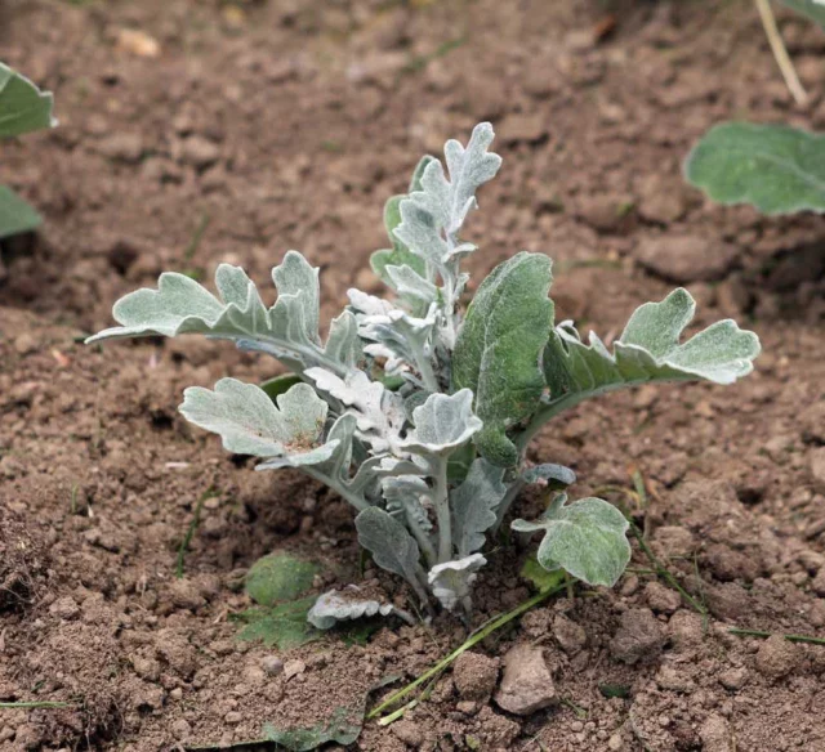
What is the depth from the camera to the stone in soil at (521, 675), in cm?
102.9
